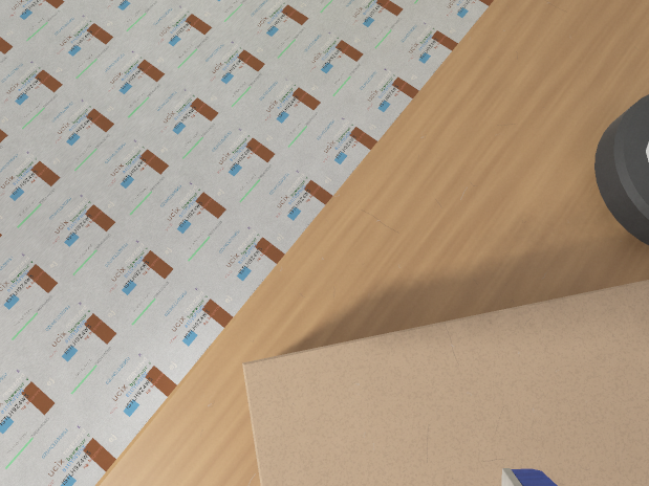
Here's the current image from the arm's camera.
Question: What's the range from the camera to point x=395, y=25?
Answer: The range from the camera to point x=395, y=25 is 1306 millimeters.

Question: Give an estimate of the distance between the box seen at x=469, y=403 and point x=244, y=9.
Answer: The estimated distance from point x=244, y=9 to the box seen at x=469, y=403 is 1381 millimeters.

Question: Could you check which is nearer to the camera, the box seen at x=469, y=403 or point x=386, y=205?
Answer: Out of the box seen at x=469, y=403 and point x=386, y=205, closest to the camera is the box seen at x=469, y=403.

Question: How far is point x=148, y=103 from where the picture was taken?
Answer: Point x=148, y=103 appears at a camera distance of 1225 millimeters.

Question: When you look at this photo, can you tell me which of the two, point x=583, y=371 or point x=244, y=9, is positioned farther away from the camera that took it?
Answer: Between point x=583, y=371 and point x=244, y=9, the greater distance from the camera belongs to point x=244, y=9.

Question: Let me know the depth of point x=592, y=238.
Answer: Point x=592, y=238 lies at roughly 243 millimeters from the camera.

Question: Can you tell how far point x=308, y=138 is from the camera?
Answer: From where the picture was taken, point x=308, y=138 is about 1206 millimeters away.

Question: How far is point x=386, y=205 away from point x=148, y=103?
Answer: In the real scene, point x=386, y=205 and point x=148, y=103 are separated by 1153 millimeters, point to point.

